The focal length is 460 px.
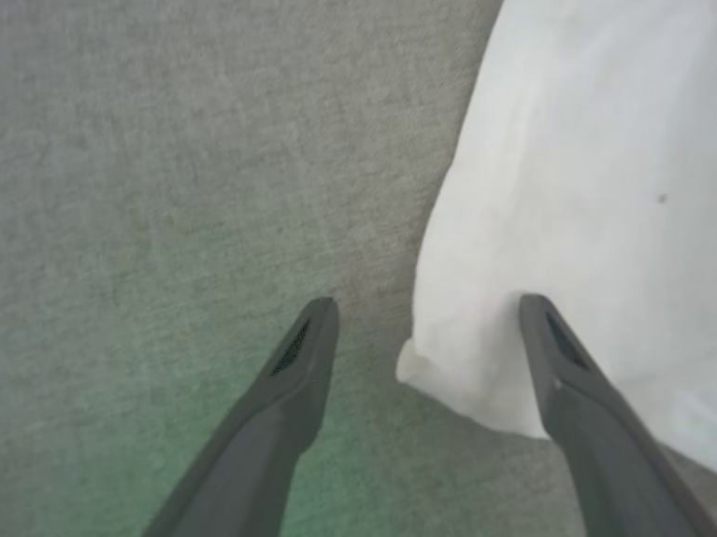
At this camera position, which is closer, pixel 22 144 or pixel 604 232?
pixel 604 232

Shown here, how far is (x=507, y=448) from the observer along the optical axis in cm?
10.5

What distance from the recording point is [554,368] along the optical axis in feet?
0.245

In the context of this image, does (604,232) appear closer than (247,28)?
Yes

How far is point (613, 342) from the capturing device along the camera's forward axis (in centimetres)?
10.0

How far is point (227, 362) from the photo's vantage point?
0.111 metres

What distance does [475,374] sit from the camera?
0.104 metres

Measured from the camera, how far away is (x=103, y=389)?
0.113 metres

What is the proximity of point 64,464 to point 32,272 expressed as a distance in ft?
0.145

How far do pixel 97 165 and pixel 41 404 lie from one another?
5.6cm

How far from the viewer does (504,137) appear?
10.9 cm

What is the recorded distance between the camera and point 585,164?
10.5 cm

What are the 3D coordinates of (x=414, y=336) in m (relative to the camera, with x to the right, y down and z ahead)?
(0.013, 0.016, 0.107)

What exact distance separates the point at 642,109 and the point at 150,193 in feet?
0.409

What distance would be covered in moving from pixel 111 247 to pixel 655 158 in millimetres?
134

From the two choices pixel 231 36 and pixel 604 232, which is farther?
pixel 231 36

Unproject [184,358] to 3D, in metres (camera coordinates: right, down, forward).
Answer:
(-0.038, 0.020, 0.112)

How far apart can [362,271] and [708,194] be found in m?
0.086

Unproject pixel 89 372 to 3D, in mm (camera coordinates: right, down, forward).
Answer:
(-59, 23, 114)

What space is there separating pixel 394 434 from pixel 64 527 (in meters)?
0.073

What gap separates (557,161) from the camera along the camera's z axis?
10.7cm
